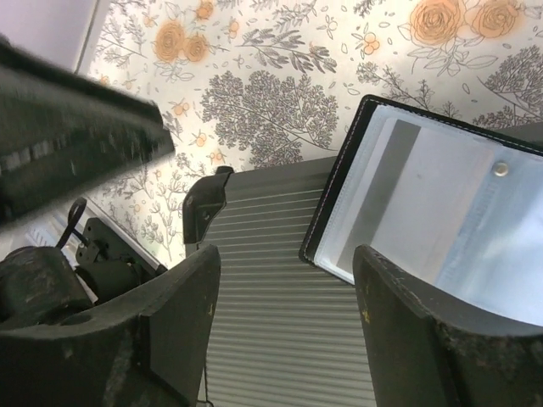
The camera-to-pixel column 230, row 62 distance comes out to 37 centimeters.
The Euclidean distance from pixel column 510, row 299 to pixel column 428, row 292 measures 10 centimeters.
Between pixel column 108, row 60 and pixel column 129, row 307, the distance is 46 centimeters.
